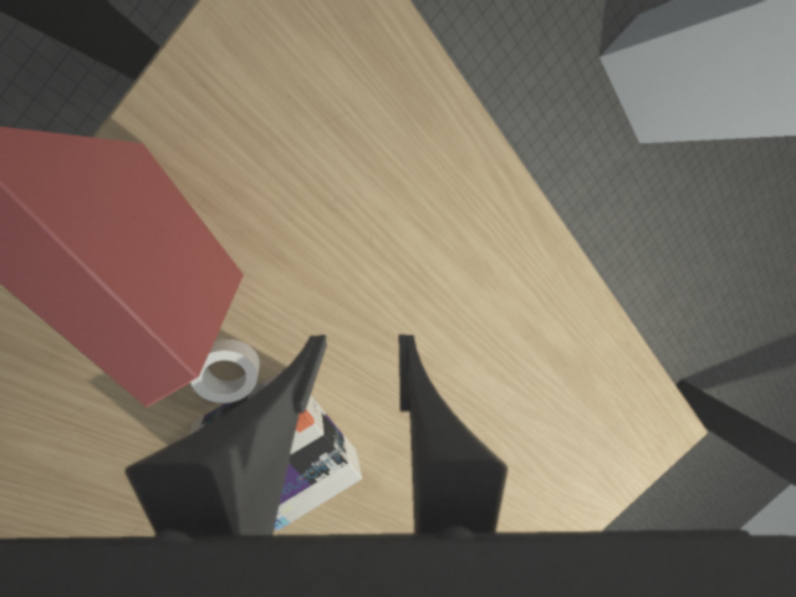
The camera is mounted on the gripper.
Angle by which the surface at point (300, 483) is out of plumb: 90 deg
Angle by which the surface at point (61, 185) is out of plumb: 0 deg
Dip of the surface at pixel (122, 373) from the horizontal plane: 0 deg
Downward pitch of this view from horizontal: 63 deg
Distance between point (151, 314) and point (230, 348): 6 inches
